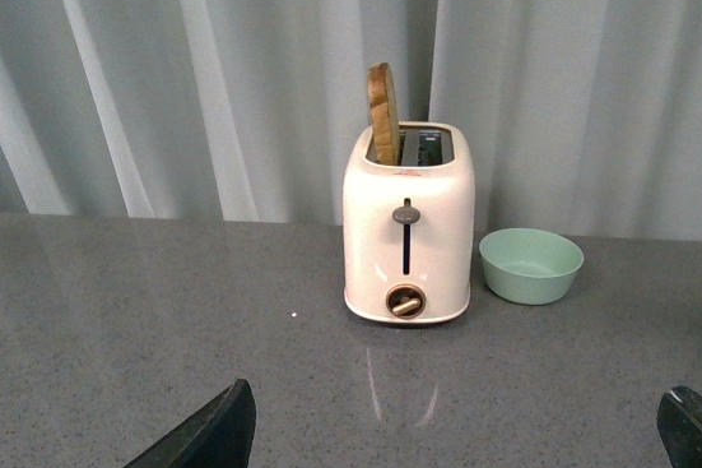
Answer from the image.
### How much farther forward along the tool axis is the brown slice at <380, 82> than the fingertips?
Around 0.441 meters forward.

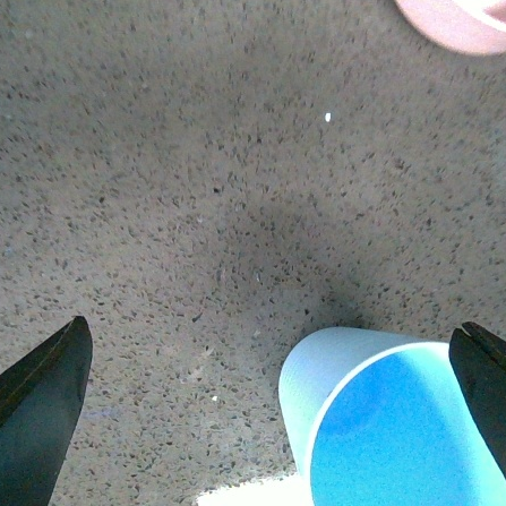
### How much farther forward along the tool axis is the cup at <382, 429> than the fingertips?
Around 0.057 meters forward.

